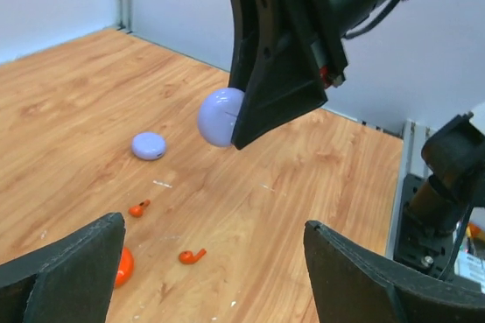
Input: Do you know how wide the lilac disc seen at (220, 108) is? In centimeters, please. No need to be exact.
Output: It's about 3 centimeters across.
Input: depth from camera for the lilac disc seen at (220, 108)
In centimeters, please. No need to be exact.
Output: The camera is 27 centimeters from the lilac disc seen at (220, 108).
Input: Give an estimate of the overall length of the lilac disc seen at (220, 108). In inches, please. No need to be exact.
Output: I make the lilac disc seen at (220, 108) about 2 inches.
